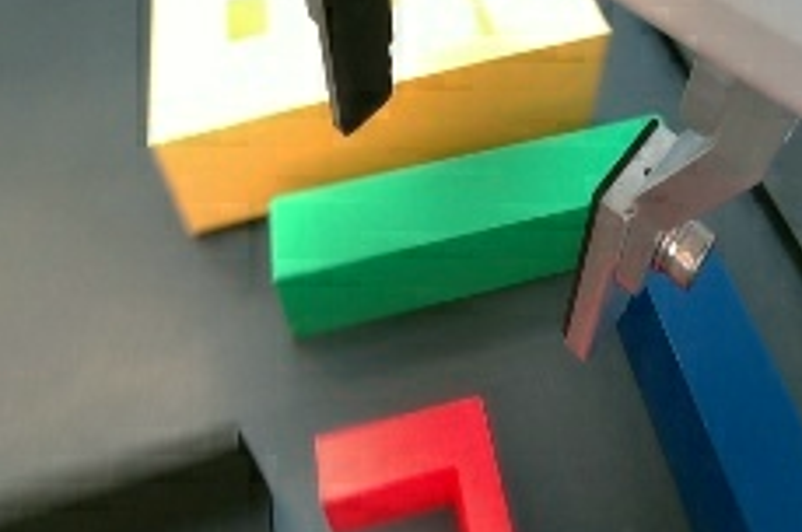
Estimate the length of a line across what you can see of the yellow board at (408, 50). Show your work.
Real size ≈ 23.4 cm
Edge pixels: (152, 50), (604, 50)
Size in the image = 604 - 152 = 452 px
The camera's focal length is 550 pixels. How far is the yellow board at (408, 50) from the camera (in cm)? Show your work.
Distance = focal length * real size / size in the image = 550 * 23.4 / 452 = 28.5 cm
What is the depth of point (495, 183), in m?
0.259
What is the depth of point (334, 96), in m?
0.165
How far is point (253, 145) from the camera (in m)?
0.265
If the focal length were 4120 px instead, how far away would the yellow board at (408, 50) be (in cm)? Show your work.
Distance = focal length * real size / size in the image = 4120 * 23.4 / 452 = 213.3 cm
